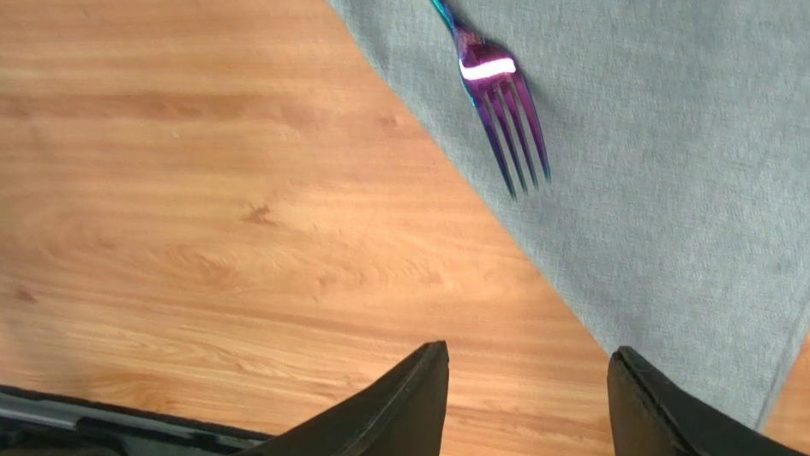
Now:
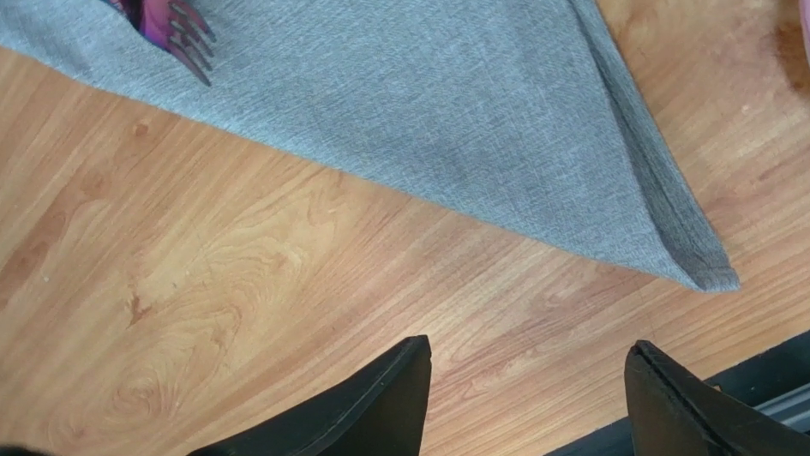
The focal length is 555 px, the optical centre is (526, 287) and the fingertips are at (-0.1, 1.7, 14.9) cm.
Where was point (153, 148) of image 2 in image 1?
[387, 139]
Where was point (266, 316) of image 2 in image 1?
[385, 297]
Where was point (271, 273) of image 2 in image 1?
[418, 279]
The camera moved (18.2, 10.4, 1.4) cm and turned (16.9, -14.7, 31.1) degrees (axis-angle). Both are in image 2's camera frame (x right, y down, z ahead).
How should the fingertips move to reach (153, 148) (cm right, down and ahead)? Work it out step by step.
Match in image 1: (387, 139)
Lens distortion: small
Corrected for the turn = (387, 139) rotated by (-16.9, 14.7, -31.1) degrees = (517, 352)
Disparity in x = 517 - 153 = 364 px
Pixels from centre = 517 - 526 = -9 px
Depth = (focal length * move right - pixels from centre * move ahead) / disparity = (555 * 18.2 - (-9) * 1.4) / 364 = (10101 - (-12.6)) / 364 = 10113.6 / 364 = 27.8 cm
Right of the camera ~ -19.0 cm
Down from the camera ~ -7.0 cm
Offset = (right, down, depth) - fingertips = (-19.0, -7.0, 27.8) - (-0.1, 1.7, 14.9) = (-18.9, -8.7, 12.9) cm
Between the fingers? no
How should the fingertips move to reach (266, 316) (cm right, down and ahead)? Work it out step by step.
Match in image 1: (385, 297)
Lens distortion: small
Corrected for the turn = (385, 297) rotated by (-16.9, 14.7, -31.1) degrees = (591, 494)
Disparity in x = 591 - 266 = 325 px
Pixels from centre = 591 - 526 = 65 px
Depth = (focal length * move right - pixels from centre * move ahead) / disparity = (555 * 18.2 - 65 * 1.4) / 325 = (10101 - 91) / 325 = 10010 / 325 = 30.8 cm
Right of the camera ~ -14.6 cm
Down from the camera ~ 1.6 cm
Offset = (right, down, depth) - fingertips = (-14.6, 1.6, 30.8) - (-0.1, 1.7, 14.9) = (-14.5, -0.1, 15.9) cm
Between the fingers? no
